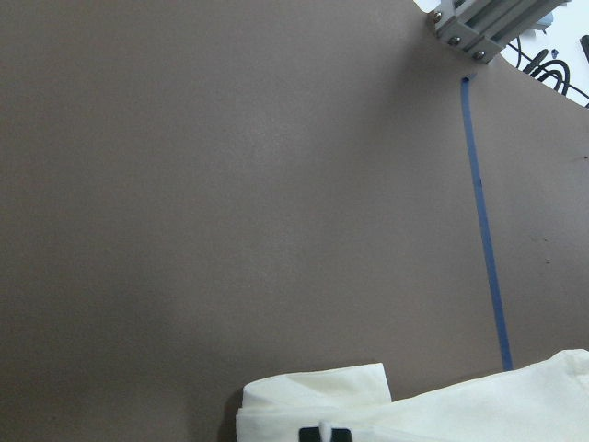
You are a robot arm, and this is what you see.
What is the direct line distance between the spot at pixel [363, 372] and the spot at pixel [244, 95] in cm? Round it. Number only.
17

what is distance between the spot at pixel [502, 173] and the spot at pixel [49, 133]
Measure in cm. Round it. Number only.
33

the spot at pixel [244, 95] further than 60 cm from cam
No.

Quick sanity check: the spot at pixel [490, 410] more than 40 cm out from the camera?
No.

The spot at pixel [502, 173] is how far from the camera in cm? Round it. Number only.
36

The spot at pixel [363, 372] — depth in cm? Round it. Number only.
22

